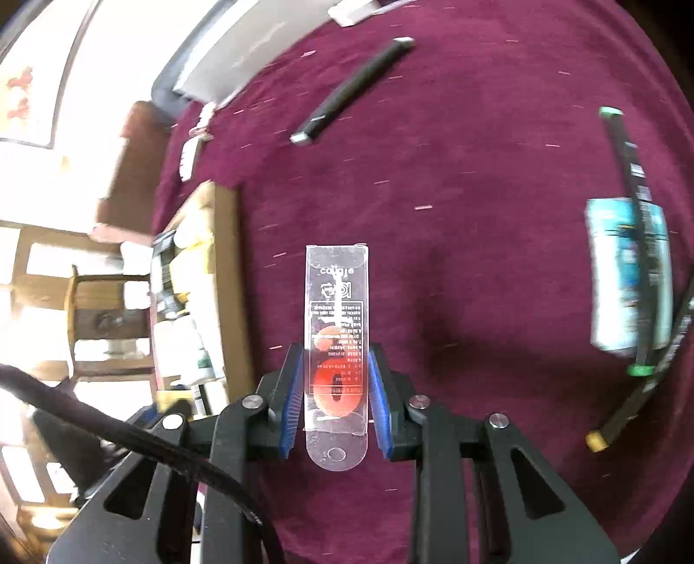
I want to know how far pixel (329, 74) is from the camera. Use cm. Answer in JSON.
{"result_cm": 20.6}

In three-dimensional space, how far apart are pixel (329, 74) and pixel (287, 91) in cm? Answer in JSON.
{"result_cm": 6.2}

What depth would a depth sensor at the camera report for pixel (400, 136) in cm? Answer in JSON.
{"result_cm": 16.0}

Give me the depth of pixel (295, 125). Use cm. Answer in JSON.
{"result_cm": 22.6}

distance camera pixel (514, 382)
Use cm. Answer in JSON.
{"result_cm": 11.0}

